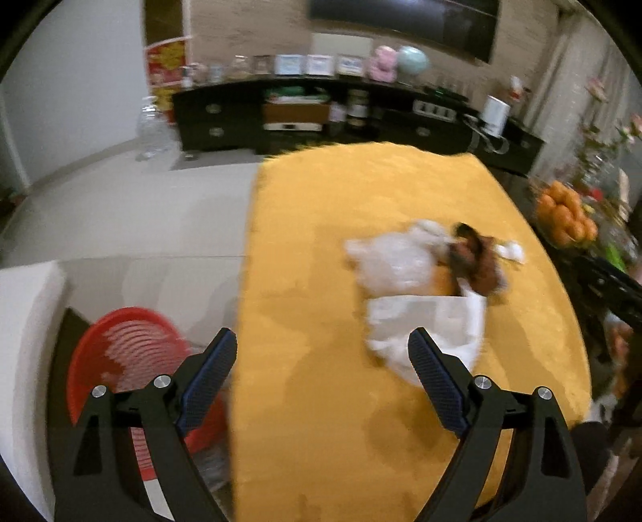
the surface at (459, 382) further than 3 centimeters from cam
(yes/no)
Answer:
Yes.
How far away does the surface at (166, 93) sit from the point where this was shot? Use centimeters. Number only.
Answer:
114.2
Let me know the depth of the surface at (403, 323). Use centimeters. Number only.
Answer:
23.2
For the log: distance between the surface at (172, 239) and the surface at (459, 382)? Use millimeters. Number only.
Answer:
1019
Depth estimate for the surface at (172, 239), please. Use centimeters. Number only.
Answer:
85.1
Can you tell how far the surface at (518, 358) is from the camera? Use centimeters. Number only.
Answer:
23.5
